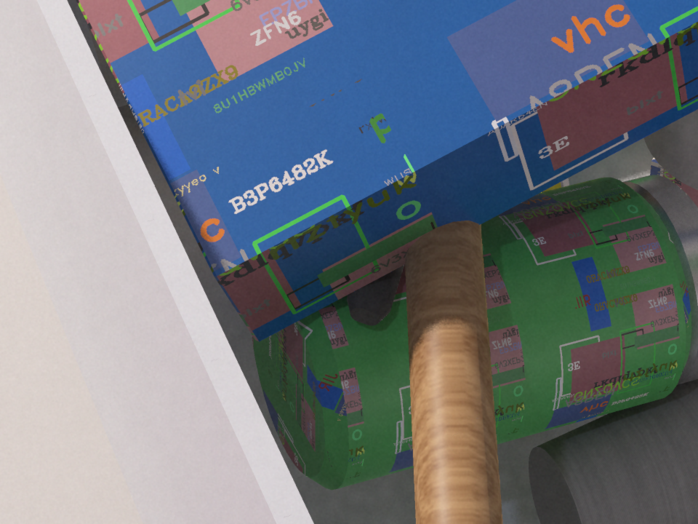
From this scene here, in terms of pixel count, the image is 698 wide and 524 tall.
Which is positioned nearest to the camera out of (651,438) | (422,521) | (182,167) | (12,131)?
(422,521)

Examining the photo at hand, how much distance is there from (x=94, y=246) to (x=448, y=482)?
178 millimetres

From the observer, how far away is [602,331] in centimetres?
78.6

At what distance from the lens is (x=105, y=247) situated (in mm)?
765

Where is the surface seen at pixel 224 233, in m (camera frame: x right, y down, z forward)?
(-0.038, -0.008, 0.710)

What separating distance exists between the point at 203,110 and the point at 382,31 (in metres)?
0.06

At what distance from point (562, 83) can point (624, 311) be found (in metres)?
0.11

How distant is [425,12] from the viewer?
72.6cm

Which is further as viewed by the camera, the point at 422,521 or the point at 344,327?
the point at 344,327

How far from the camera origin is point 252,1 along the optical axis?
74.0cm

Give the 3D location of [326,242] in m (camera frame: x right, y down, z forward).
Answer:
(-0.007, -0.006, 0.718)

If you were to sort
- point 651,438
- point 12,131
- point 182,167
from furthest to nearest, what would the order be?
point 12,131
point 651,438
point 182,167

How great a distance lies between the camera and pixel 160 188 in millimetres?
1001

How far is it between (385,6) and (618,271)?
0.13m

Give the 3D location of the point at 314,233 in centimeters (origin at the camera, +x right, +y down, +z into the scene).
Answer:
(-1.0, -0.8, 71.0)

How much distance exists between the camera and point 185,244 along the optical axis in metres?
0.98

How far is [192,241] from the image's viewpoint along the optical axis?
3.213ft

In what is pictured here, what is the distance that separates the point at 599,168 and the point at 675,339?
0.705ft

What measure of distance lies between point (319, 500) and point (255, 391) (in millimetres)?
60

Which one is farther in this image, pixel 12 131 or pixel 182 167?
pixel 12 131

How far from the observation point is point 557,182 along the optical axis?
0.75 m

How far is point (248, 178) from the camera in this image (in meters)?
0.72
